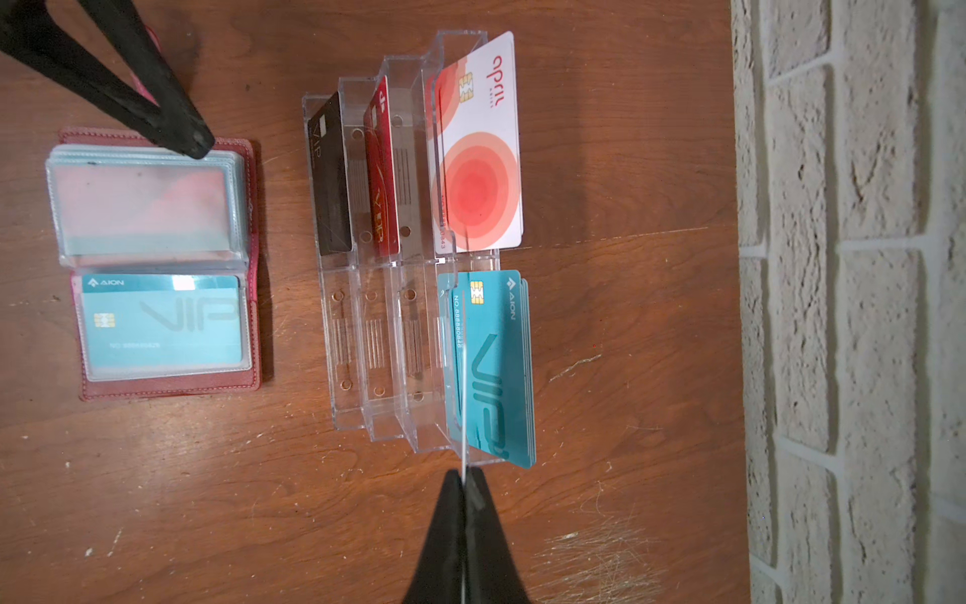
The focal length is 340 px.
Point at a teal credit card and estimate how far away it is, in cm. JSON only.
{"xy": [162, 323], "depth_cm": 21.9}
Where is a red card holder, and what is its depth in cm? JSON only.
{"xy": [233, 380], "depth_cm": 23.3}
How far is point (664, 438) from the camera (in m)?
0.322
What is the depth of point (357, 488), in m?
0.261
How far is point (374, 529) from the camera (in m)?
0.266
